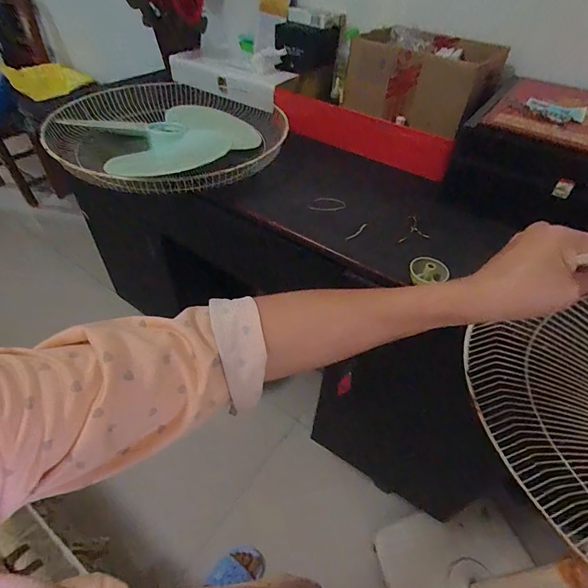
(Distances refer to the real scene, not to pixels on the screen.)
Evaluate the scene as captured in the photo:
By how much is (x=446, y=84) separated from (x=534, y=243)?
563 mm

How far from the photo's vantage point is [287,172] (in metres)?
0.72

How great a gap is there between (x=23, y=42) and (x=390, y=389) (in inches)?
81.98

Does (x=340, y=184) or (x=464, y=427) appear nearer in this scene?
(x=340, y=184)

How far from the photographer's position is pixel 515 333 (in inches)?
15.71

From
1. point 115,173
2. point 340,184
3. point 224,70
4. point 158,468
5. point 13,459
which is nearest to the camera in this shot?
point 13,459

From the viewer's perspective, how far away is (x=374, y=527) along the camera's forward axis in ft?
3.15

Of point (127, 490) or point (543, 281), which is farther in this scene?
point (127, 490)

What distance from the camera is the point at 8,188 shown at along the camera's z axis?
199.5 centimetres

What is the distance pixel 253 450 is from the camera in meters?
1.15

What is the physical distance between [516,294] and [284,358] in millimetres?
185

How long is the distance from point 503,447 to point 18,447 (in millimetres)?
519

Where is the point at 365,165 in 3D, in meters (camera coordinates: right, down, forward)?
(0.144, -0.257, 0.728)

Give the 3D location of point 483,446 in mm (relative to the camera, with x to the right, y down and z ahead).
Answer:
(436, 351, 838)

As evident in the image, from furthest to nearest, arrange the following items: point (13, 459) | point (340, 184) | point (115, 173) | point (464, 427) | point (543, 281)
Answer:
point (464, 427), point (340, 184), point (115, 173), point (543, 281), point (13, 459)

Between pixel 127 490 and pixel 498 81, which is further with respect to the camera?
pixel 127 490

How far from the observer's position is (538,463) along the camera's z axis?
18.19 inches

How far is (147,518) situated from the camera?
0.99 m

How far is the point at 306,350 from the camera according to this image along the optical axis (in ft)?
1.00

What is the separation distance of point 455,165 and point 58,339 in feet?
2.01

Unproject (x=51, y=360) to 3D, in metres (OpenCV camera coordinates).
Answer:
(-0.148, 0.040, 0.221)

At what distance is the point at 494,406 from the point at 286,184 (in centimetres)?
50.5

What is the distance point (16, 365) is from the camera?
8.38 inches
